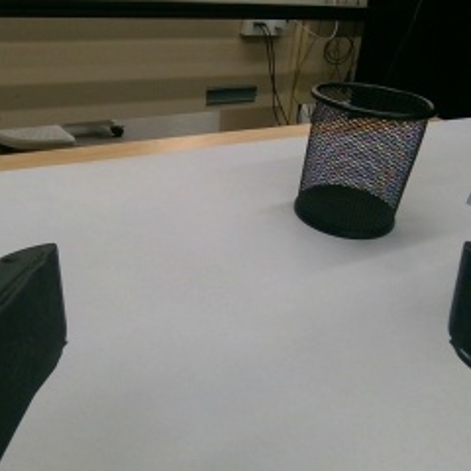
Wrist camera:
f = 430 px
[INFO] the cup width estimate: 7.5 centimetres.
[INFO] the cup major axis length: 12.6 centimetres.
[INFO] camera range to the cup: 27.6 centimetres.
